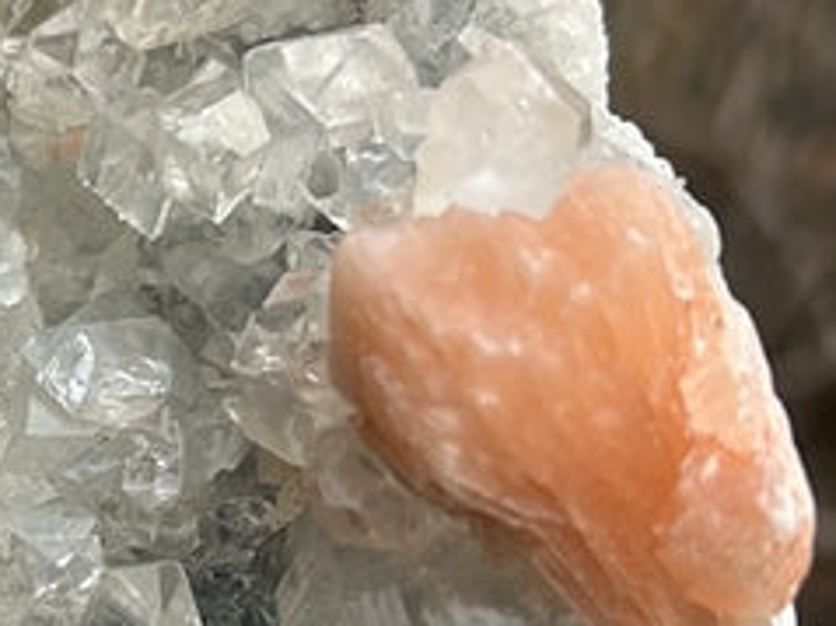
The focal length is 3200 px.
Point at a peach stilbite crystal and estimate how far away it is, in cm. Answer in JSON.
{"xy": [585, 407], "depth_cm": 21.0}
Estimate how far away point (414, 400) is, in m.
0.213
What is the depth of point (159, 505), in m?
0.234
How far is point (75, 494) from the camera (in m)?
0.234
